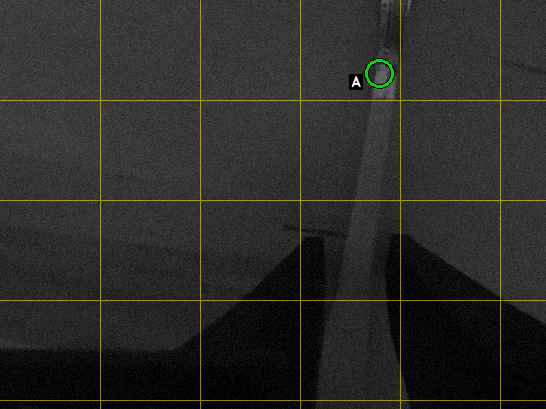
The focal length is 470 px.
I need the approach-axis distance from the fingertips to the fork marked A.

1.2 centimeters

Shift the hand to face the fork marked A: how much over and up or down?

0.5 centimeters to the right and 4.0 centimeters up

